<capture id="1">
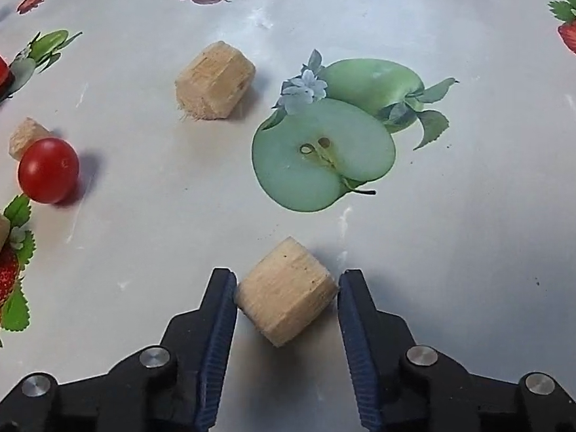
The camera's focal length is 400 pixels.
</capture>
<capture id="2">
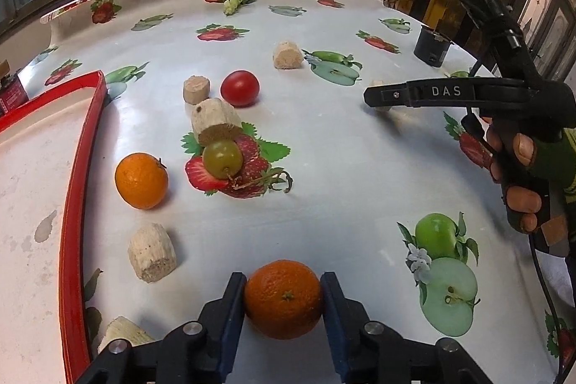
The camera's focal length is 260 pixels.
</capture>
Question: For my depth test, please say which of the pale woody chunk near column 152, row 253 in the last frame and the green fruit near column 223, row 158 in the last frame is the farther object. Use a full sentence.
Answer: Between the pale woody chunk near column 152, row 253 in the last frame and the green fruit near column 223, row 158 in the last frame, the one lying at greater depth is the green fruit.

